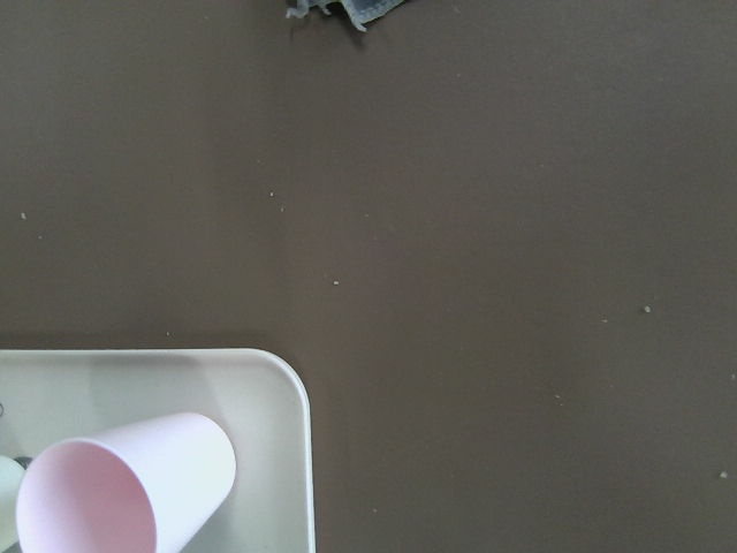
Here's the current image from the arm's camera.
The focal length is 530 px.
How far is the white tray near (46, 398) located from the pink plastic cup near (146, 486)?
16.3 cm
